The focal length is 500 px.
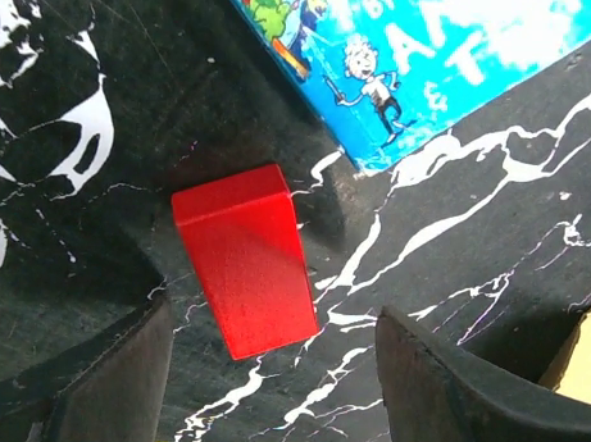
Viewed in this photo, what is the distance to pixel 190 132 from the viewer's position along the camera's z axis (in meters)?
0.12

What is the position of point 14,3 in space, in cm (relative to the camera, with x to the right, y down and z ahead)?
(-5.2, -4.1, 9.3)

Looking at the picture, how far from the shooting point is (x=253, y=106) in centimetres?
11.9

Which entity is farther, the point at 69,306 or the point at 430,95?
the point at 69,306

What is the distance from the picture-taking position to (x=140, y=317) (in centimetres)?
12.3

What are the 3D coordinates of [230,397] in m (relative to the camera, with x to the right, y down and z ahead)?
(-0.025, 0.069, 0.190)

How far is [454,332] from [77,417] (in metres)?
0.16

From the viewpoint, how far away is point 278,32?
0.282ft

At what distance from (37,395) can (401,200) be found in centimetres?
10.8

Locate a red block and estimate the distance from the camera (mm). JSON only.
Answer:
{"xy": [249, 260], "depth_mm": 130}

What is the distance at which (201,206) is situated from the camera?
12.0 centimetres

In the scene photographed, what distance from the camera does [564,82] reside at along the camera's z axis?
138 mm

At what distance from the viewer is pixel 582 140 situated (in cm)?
15.3

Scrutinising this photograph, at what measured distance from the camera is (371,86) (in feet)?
0.32

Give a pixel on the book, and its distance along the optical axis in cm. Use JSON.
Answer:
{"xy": [453, 16], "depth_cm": 9.1}

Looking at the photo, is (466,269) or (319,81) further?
(466,269)

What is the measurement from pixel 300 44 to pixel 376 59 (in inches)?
0.58

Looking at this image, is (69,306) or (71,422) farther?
(69,306)
